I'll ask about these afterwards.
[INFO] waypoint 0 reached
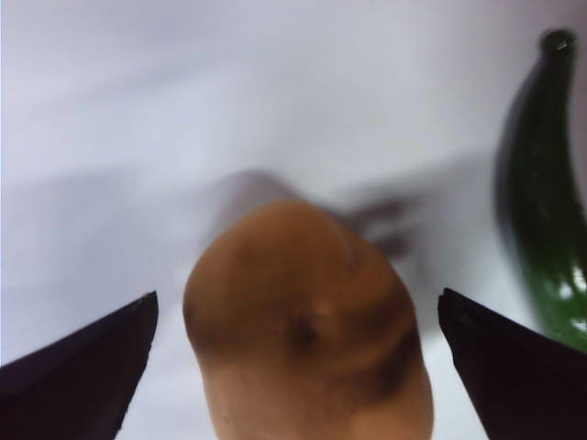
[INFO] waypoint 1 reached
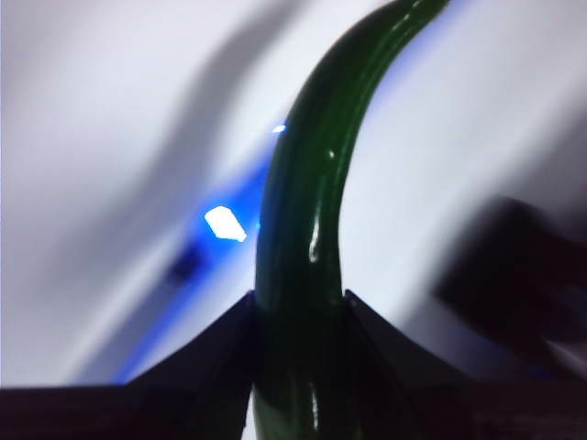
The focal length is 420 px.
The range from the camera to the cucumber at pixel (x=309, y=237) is 102 mm.
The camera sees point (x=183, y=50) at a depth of 172 mm.
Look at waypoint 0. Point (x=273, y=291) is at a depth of 102 mm.
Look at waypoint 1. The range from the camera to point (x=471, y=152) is 259 mm.
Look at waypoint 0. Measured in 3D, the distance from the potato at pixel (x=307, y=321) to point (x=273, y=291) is 11 mm.
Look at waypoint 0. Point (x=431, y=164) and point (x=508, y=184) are 29 mm apart.
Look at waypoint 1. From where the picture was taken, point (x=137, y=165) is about 177 mm away.
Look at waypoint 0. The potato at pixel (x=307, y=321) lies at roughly 99 mm from the camera.
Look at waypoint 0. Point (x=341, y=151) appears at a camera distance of 165 mm.
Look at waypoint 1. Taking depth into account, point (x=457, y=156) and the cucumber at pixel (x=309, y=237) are 185 mm apart.
